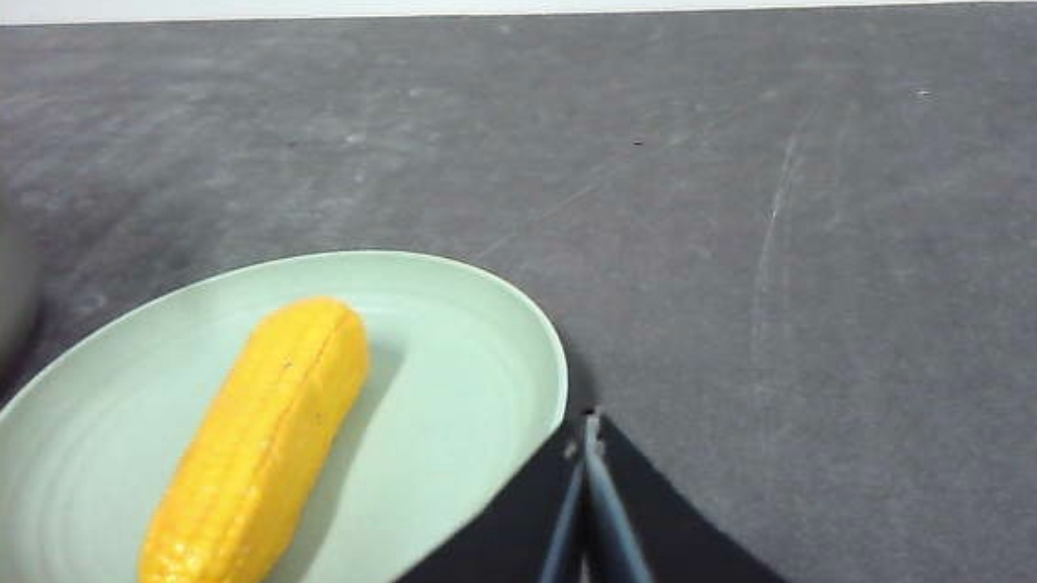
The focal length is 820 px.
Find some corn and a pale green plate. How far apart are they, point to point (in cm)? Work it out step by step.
Corn: pixel (248, 472), depth ≈ 24.5 cm
Pale green plate: pixel (464, 395), depth ≈ 31.8 cm
Difference across the image ≈ 5.4 cm
Depth difference = 31.8 − 24.5 = 7.3 cm
Total distance = √(difference across the image² + depth difference²) = √(5.4² + 7.3²) = 9.1 cm
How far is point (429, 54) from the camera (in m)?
0.684
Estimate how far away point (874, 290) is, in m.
0.369
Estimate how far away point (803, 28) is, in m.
0.689
